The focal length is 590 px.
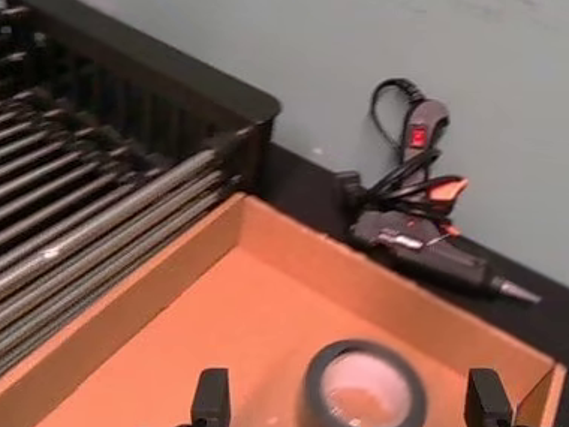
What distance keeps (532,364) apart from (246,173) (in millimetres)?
187

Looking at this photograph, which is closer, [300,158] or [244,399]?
[244,399]

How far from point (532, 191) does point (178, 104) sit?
227 mm

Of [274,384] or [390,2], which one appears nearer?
[274,384]

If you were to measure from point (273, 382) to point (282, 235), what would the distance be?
0.087m

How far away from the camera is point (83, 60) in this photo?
1.313ft

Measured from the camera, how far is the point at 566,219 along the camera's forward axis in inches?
14.31

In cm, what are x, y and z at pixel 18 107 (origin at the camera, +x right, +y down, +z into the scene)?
(-18.7, -7.5, 43.0)

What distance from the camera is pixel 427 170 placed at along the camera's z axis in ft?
1.193

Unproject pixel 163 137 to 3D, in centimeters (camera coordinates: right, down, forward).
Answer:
(-7.7, -4.9, 38.8)

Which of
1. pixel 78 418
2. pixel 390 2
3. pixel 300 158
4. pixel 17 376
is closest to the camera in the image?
pixel 17 376

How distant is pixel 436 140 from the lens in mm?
371

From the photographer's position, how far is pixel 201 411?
16.6 centimetres

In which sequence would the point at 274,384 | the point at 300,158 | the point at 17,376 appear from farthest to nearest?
the point at 300,158 > the point at 274,384 > the point at 17,376

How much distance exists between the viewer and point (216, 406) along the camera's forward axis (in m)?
0.167

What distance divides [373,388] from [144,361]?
0.115 meters

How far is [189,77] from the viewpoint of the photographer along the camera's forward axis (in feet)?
1.156

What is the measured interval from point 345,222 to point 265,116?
0.111m

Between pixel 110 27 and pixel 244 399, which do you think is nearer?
pixel 244 399

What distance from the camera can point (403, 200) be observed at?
1.188ft

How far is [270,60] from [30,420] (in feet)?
0.934

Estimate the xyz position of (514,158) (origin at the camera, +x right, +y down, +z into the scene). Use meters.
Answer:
(0.145, -0.035, 0.363)

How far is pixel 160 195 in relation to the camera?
0.952ft
